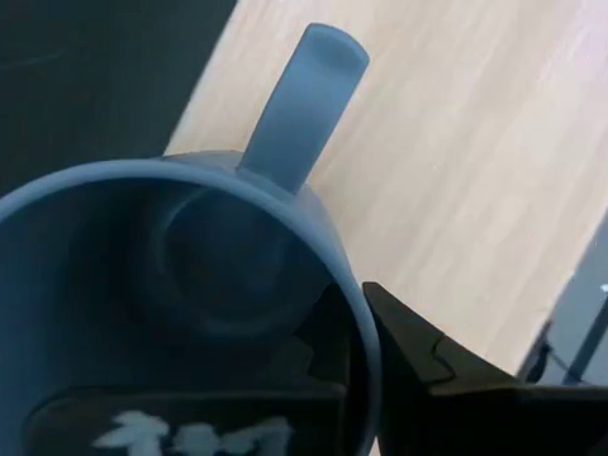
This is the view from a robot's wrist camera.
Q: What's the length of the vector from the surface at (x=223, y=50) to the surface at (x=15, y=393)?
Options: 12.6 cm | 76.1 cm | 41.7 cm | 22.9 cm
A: 12.6 cm
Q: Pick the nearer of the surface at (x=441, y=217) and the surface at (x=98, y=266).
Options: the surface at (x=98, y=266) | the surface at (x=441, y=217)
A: the surface at (x=98, y=266)
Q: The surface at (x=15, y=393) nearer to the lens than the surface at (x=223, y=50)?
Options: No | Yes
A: Yes
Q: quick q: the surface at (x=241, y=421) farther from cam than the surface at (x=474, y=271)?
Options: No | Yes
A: No
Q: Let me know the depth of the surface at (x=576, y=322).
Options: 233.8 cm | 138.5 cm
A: 138.5 cm
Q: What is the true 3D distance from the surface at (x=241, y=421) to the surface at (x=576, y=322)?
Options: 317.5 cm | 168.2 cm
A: 168.2 cm
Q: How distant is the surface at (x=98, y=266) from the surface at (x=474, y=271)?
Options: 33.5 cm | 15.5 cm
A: 15.5 cm
